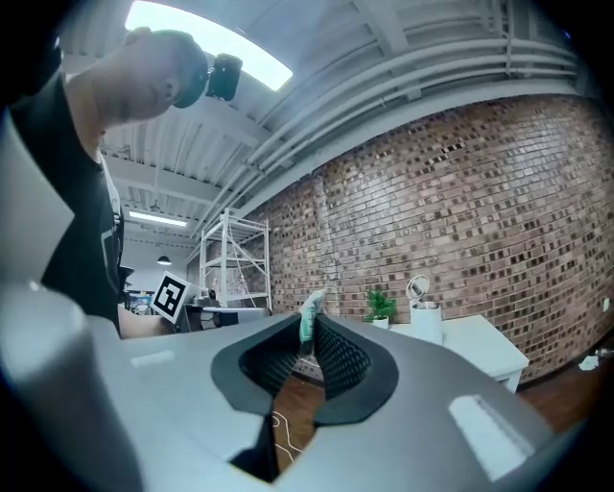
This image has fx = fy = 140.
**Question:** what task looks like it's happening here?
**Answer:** it looks like a small pale green item is being picked up or handled with the gripper.

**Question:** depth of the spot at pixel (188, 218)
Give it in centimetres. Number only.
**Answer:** 366

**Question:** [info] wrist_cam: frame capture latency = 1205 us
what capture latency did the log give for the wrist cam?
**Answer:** 1205 us

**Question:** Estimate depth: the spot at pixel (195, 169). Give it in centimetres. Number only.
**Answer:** 200

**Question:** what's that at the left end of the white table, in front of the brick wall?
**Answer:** it's a small green plant in a white pot.

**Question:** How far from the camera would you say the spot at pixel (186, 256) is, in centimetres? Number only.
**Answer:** 483

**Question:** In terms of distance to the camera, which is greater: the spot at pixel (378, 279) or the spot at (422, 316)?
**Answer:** spot at pixel (378, 279)

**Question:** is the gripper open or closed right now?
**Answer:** mostly closed at the tips

